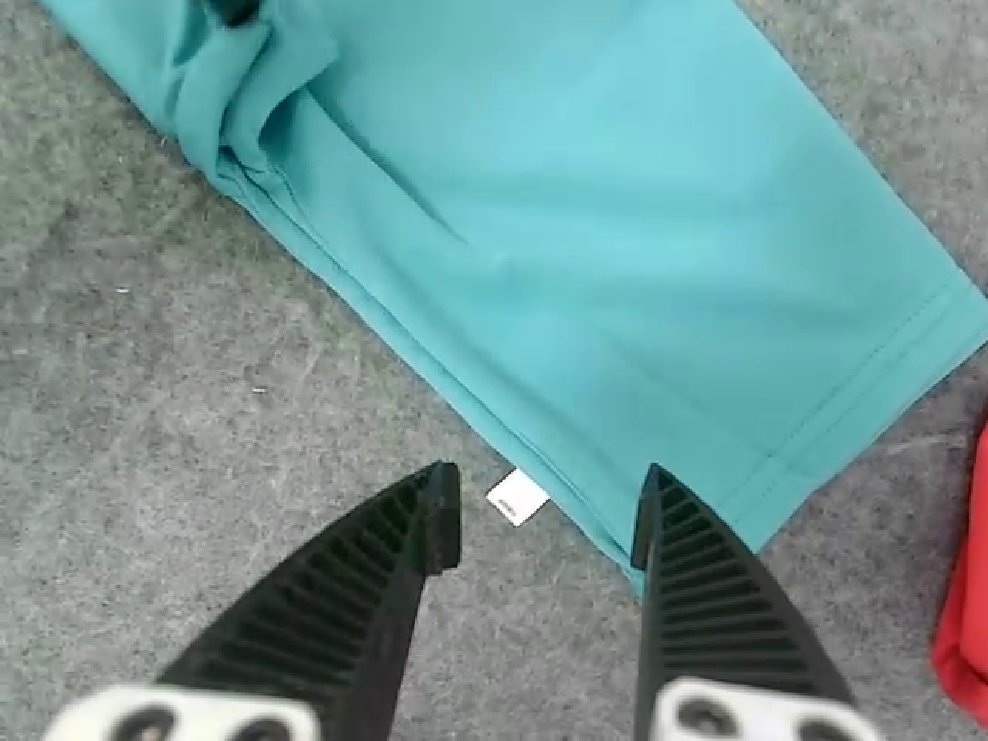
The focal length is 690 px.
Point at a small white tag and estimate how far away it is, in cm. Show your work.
Location: (517, 499)
Opposite edges: (502, 481), (533, 513)
Size in pixels = √((533 - 502)² + (513 - 481)²) = 45 px
Real size ≈ 1.4 cm
Distance from the camera = focal length · real size / size in pixels = 690 · 1.4 / 45 = 21.5 cm
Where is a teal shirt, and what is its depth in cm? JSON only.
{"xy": [619, 232], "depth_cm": 21.1}
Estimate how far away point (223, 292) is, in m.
0.203
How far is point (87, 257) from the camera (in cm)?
19.8
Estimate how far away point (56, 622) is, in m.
0.209
